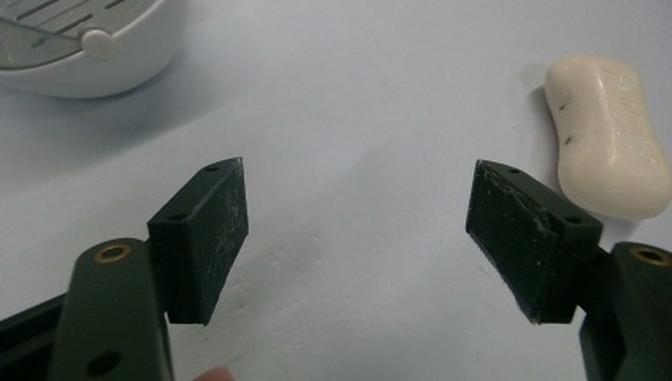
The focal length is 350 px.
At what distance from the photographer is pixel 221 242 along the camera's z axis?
8.9 centimetres

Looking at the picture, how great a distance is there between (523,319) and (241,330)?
0.389 ft

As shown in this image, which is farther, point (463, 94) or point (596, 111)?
point (463, 94)

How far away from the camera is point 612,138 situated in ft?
0.525

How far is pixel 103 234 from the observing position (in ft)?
0.440

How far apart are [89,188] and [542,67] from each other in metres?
0.258

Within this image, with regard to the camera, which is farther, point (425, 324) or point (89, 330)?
point (425, 324)

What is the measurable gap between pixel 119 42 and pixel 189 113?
1.68 inches

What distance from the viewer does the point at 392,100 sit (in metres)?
0.186

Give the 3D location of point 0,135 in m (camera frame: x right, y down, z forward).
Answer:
(-0.140, -0.023, 0.143)

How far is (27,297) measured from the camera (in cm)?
12.2

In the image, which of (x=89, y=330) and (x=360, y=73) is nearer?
(x=89, y=330)

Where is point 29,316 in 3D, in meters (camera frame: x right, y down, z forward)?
(-0.056, 0.023, 0.062)

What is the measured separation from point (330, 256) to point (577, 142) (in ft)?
0.439

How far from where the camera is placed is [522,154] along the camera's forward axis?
186mm

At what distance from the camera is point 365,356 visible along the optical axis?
0.132 meters

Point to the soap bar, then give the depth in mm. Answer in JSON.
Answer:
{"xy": [610, 135], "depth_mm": 161}

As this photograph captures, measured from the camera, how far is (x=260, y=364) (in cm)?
12.5
